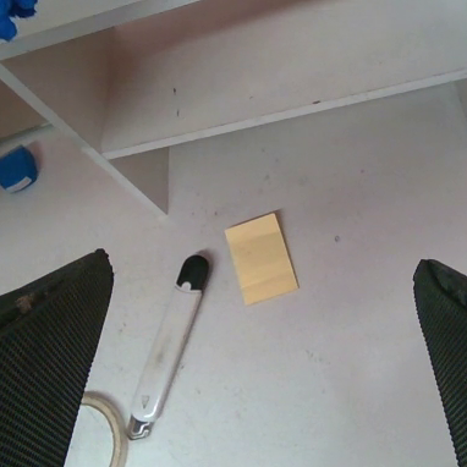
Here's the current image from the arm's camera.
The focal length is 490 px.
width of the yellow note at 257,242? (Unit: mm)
It's about 49 millimetres across.

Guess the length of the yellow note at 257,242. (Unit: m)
I make the yellow note at 257,242 about 0.075 metres.

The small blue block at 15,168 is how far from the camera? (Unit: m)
The small blue block at 15,168 sits about 0.574 metres away.

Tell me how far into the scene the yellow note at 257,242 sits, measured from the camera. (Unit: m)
Maybe 0.458 metres.

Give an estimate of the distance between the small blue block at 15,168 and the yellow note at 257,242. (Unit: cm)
Around 32.4 centimetres.

